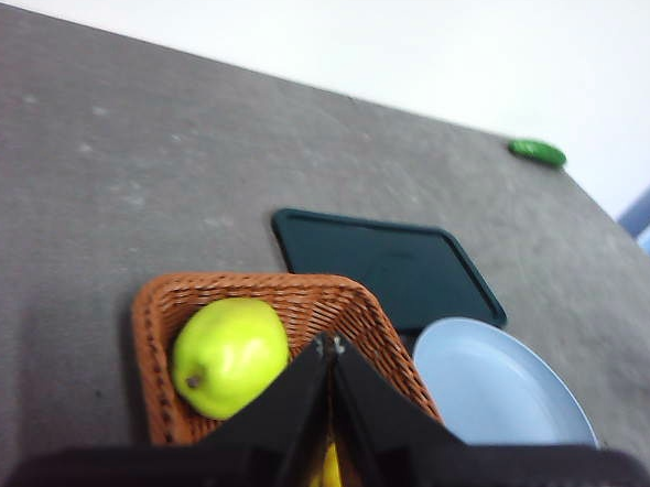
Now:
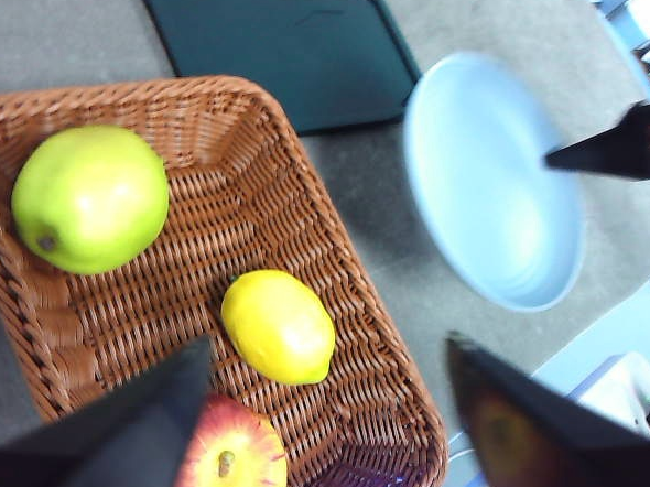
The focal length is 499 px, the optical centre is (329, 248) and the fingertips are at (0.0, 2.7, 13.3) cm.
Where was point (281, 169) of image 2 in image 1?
[377, 351]
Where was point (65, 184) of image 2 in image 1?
[217, 334]
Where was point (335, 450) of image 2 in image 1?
out of view
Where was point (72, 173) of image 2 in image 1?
[223, 326]
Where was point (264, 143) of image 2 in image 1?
[363, 329]
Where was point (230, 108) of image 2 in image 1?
[337, 299]
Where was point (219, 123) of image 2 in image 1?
[327, 311]
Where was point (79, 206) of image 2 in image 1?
[224, 351]
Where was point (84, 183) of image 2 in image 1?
[229, 335]
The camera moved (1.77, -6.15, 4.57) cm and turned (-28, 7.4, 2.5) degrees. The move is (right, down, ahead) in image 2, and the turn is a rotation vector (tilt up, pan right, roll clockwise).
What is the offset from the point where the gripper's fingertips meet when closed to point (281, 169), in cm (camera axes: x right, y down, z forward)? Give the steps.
Match in image 1: (377, 351)
Lens distortion: small
Corrected for the turn = (377, 351) rotated by (28, -7.4, -2.5) degrees = (310, 101)
Shift in y = 101 - 169 = -68 px
Pixels from centre = 101 - 248 = -147 px
Depth = (focal length × move down - pixels from centre × move ahead) / shift = (499 × (-6.15) - (-147) × 4.57) / (-68) = (-3068.85 - (-671.79)) / (-68) = -2397.06 / (-68) = 35.3 cm
Right of the camera = (x - centre x) × depth / focal length = (281 - 329) × 35.3 / 499 = -3.4 cm
Down from the camera = (y - centre y) × depth / focal length = (169 - 248) × 35.3 / 499 = -5.6 cm
From the fingertips = (right, down, depth) - fingertips = (-3.4, -5.6, 35.3) - (0.0, 2.7, 13.3) = (-3.4, -8.3, 22.0) cm
Is that point where the fingertips would close? no
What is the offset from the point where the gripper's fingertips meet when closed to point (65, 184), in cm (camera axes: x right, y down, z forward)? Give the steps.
Match in image 1: (217, 334)
Lens distortion: small
Corrected for the turn = (217, 334) rotated by (28, -7.4, -2.5) degrees = (139, 89)
Shift in y = 89 - 184 = -95 px
Pixels from centre = 89 - 248 = -159 px
Depth = (focal length × move down - pixels from centre × move ahead) / shift = (499 × (-6.15) - (-159) × 4.57) / (-95) = (-3068.85 - (-726.63)) / (-95) = -2342.22 / (-95) = 24.7 cm
Right of the camera = (x - centre x) × depth / focal length = (65 - 329) × 24.7 / 499 = -13.1 cm
Down from the camera = (y - centre y) × depth / focal length = (184 - 248) × 24.7 / 499 = -3.2 cm
From the fingertips = (right, down, depth) - fingertips = (-13.1, -3.2, 24.7) - (0.0, 2.7, 13.3) = (-13.1, -5.9, 11.4) cm
Is that point where the fingertips would close? no
